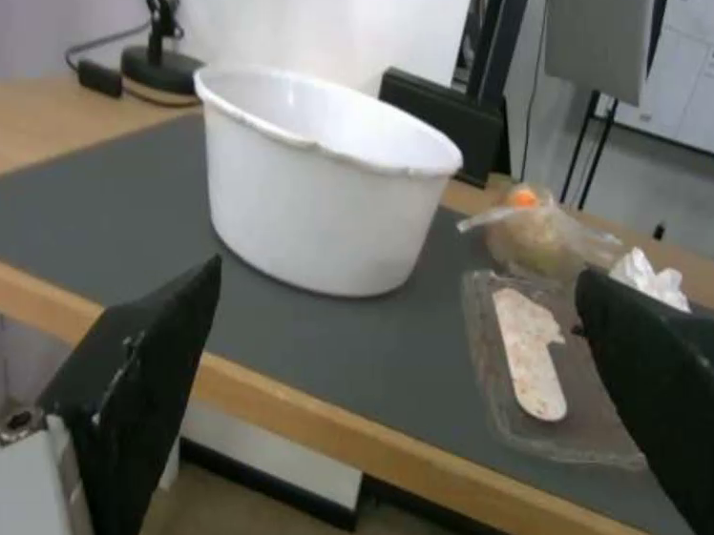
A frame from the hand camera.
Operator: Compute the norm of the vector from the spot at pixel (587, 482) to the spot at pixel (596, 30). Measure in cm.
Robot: 186.5cm
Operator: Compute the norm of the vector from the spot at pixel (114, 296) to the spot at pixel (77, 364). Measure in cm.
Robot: 23.3cm
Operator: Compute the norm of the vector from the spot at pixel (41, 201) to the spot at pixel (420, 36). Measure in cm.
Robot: 66.6cm
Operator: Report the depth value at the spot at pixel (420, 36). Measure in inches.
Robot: 33.2in
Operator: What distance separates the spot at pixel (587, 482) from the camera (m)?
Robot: 0.275m
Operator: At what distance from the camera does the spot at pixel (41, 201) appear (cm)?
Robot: 35.5cm
